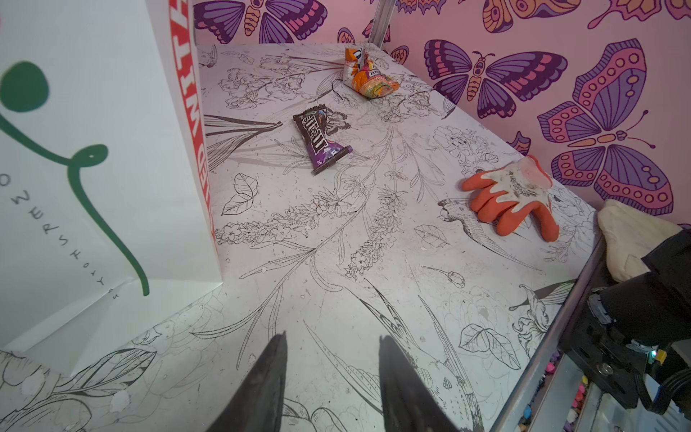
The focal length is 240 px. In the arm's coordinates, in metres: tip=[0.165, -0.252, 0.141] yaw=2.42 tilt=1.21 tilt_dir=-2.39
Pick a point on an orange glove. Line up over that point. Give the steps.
Orange glove: pixel (511, 198)
Spot straight below the gripper: (293, 395)
Error right in the picture ~ 0.314 m
Error up in the picture ~ 0.242 m
Picture right, in the arm's axes = (cos(yaw), sin(yaw)) = (cos(2.42), sin(2.42)) = (-0.751, 0.661)
Picture up, in the arm's axes = (-sin(yaw), cos(yaw)) = (-0.661, -0.751)
Move = error right * picture right + error up * picture up = 0.314 * (-0.751, 0.661) + 0.242 * (-0.661, -0.751) = (-0.396, 0.026) m
New position = tip + move = (0.165, -0.252) + (-0.396, 0.026) = (-0.231, -0.226) m
Length of the move = sqrt((-0.396)**2 + 0.026**2) = 0.397 m
Lined up to begin with (within 0.02 m)? 0.397 >= 0.02, so no
